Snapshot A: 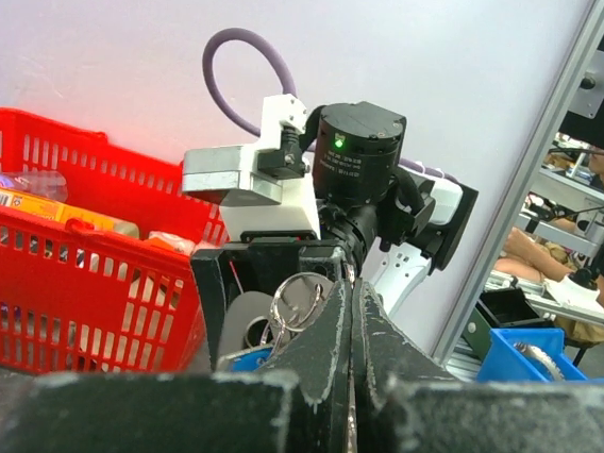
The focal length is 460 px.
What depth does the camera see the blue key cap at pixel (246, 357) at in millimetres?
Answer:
258
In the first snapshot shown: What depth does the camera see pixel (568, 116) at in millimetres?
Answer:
841
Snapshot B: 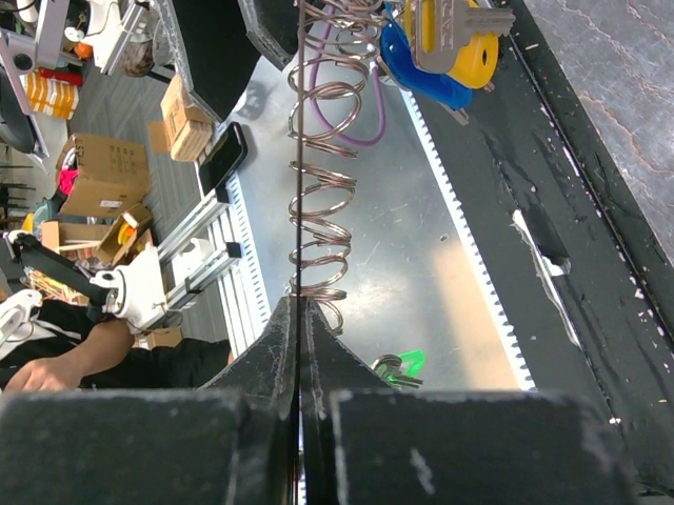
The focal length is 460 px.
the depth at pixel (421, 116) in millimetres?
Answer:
539
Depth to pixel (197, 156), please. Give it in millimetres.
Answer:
886
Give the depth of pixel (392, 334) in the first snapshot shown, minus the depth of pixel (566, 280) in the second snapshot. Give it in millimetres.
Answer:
-329
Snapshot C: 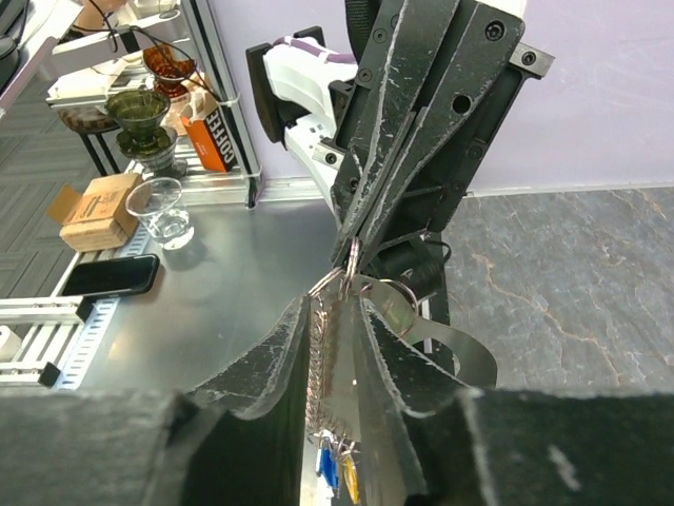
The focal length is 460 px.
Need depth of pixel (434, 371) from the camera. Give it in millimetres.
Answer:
88
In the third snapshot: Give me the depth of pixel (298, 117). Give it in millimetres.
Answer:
551
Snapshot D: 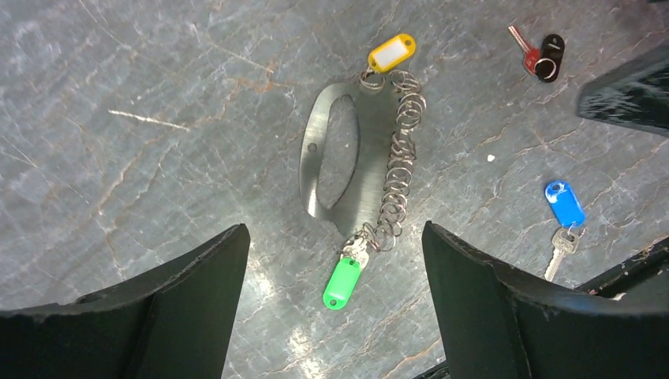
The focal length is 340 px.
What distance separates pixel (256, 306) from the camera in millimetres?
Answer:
299
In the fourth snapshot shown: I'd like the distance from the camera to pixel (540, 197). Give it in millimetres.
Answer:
324
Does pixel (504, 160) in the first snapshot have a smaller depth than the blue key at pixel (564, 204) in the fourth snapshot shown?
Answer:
no
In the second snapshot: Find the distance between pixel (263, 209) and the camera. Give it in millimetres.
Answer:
739
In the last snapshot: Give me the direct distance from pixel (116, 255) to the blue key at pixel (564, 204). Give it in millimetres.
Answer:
406
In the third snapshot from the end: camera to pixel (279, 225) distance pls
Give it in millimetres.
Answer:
708
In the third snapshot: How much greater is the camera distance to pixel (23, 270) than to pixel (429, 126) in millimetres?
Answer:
1768
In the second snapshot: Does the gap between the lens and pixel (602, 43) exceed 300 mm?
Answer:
yes
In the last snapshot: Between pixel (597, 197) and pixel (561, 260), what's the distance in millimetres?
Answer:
72
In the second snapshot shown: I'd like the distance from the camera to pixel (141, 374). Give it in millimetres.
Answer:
1035
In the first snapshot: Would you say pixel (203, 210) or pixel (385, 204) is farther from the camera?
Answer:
pixel (203, 210)
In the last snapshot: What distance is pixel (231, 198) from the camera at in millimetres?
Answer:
298
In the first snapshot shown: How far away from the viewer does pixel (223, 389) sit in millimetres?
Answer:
33
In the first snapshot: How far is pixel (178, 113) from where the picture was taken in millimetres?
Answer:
769
